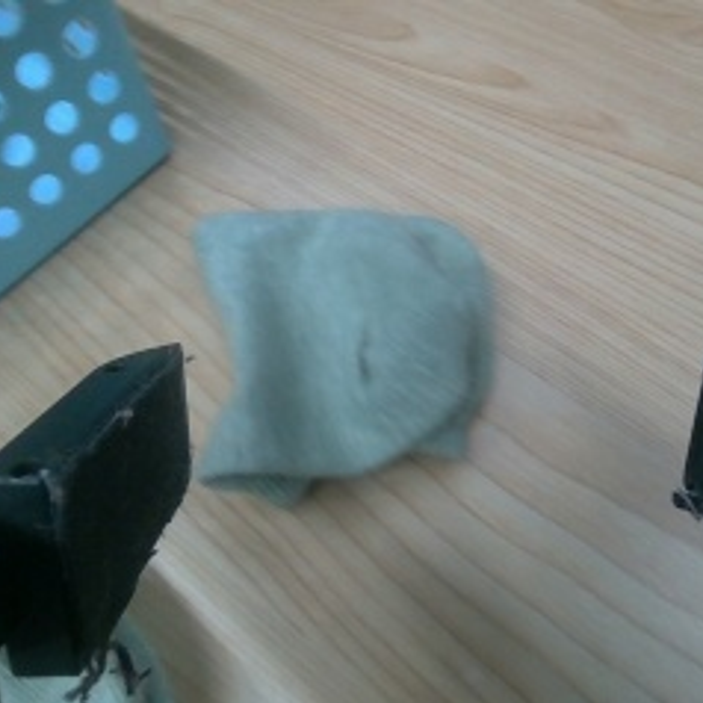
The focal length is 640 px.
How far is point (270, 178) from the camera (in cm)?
21.2
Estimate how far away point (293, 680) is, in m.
0.140
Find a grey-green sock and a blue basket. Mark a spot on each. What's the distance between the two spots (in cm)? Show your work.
Grey-green sock: pixel (350, 293), depth ≈ 17.9 cm
Blue basket: pixel (22, 78), depth ≈ 15.9 cm
Difference across the image ≈ 9.7 cm
Depth difference = 17.9 - 15.9 = 2.0 cm
Straight-line distance = √(difference across the image² + depth difference²) = √(9.7² + 2.0²) = 9.9 cm
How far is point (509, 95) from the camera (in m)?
0.225
